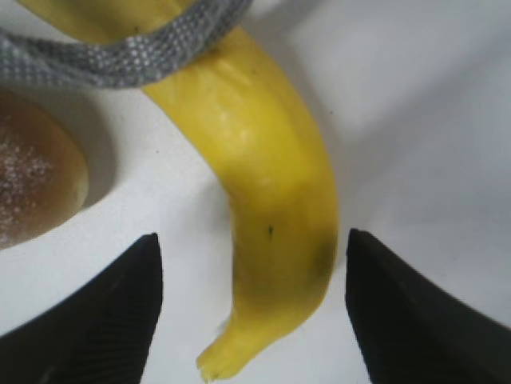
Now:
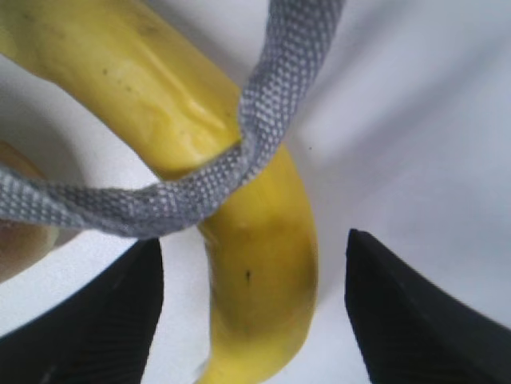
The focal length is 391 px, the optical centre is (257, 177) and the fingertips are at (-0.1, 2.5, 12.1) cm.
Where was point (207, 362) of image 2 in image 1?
[228, 319]
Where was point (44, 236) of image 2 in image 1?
[74, 194]
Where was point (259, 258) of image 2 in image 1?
[281, 214]
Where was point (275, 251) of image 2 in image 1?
[296, 208]
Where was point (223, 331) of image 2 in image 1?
[246, 286]
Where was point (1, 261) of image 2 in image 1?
[36, 214]
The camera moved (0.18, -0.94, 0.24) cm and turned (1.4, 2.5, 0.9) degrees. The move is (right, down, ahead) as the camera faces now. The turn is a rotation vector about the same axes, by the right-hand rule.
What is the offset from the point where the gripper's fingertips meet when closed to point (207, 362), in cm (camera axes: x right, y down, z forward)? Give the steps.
Same point in image 1: (228, 319)
Lens distortion: small
Corrected for the turn = (228, 319) rotated by (-1.4, -2.5, -0.9) degrees = (213, 331)
Parallax in y = 331 − 362 = -31 px
Pixels from centre = 331 − 177 = 154 px
Depth = (focal length × move down − pixels from centre × move ahead) / parallax = (391 × (-0.94) − 154 × 0.24) / (-31) = (-367.54 − 36.96) / (-31) = -404.5 / (-31) = 13.0 cm
Right of the camera = (x − centre x) × depth / focal length = (207 − 257) × 13.0 / 391 = -1.7 cm
Down from the camera = (y − centre y) × depth / focal length = (362 − 177) × 13.0 / 391 = 6.2 cm
Offset = (right, down, depth) − fingertips = (-1.7, 6.2, 13.0) − (-0.1, 2.5, 12.1) = (-1.6, 3.7, 0.9) cm
Is that point where the fingertips would close? no
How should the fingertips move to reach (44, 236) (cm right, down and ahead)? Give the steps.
Same point in image 1: (74, 194)
Lens distortion: small
Corrected for the turn = (74, 194) rotated by (-1.4, -2.5, -0.9) degrees = (53, 207)
Parallax in y = 207 − 236 = -29 px
Pixels from centre = 207 − 177 = 30 px
Depth = (focal length × move down − pixels from centre × move ahead) / parallax = (391 × (-0.94) − 30 × 0.24) / (-29) = (-367.54 − 7.2) / (-29) = -374.74 / (-29) = 12.9 cm
Right of the camera = (x − centre x) × depth / focal length = (44 − 257) × 12.9 / 391 = -7.0 cm
Down from the camera = (y − centre y) × depth / focal length = (236 − 177) × 12.9 / 391 = 1.9 cm
Offset = (right, down, depth) − fingertips = (-7.0, 1.9, 12.9) − (-0.1, 2.5, 12.1) = (-6.9, -0.6, 0.8) cm
Is that point where the fingertips would close? no
